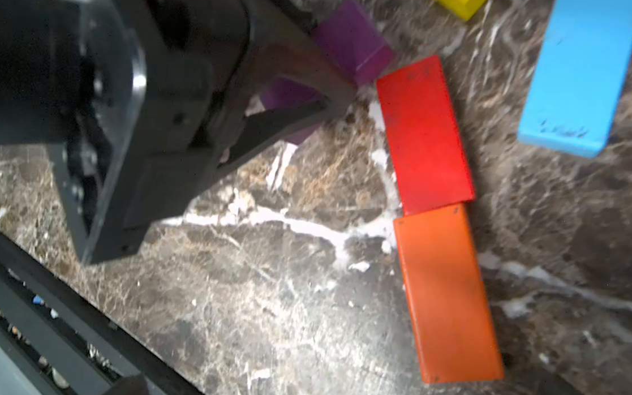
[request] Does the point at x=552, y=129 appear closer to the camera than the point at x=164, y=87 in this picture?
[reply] nope
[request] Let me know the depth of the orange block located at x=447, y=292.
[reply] Around 14.7 cm.
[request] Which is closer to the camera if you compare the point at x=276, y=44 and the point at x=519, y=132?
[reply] The point at x=276, y=44 is in front.
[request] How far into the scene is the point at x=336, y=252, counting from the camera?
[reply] I'd estimate 18.5 cm.
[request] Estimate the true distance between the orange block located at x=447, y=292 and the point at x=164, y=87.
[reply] Roughly 12.3 cm.
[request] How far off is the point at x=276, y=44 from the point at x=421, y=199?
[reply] Looks like 8.9 cm.
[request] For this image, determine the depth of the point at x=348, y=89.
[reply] I'd estimate 14.7 cm.
